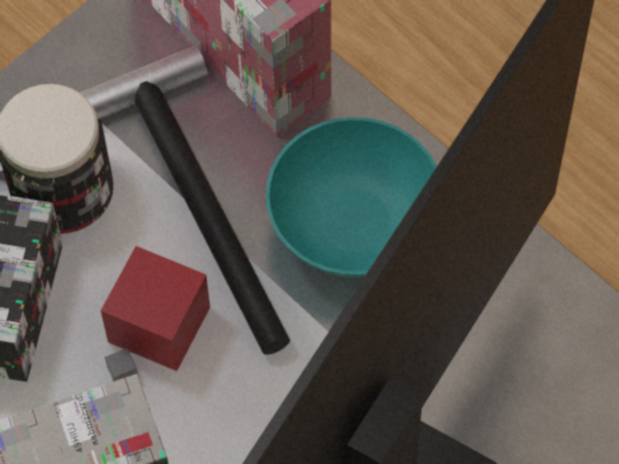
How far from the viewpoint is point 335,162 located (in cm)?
176.9

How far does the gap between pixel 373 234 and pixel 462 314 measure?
8.88 inches

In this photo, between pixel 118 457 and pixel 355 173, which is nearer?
pixel 118 457

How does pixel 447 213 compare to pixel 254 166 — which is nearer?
pixel 447 213

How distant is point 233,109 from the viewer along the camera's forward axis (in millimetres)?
1811

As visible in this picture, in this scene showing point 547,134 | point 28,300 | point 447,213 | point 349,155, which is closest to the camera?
point 447,213

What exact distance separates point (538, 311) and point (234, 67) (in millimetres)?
324

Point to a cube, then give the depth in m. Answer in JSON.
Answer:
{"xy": [156, 307], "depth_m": 1.660}

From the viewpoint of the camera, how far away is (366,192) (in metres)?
1.769

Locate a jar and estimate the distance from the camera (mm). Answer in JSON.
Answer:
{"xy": [56, 154], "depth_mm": 1667}

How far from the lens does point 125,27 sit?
1.848m

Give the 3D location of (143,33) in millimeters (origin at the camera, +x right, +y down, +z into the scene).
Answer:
(-144, -172, 1846)

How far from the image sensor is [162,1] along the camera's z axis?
1825 millimetres

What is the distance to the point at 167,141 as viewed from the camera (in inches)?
69.64

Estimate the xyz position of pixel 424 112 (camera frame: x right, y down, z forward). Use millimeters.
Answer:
(135, -141, 2507)

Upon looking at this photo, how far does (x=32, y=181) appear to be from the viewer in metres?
1.677

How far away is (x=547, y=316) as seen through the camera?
1721mm

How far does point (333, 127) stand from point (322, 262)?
0.114 meters

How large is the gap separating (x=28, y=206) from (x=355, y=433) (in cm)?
42.4
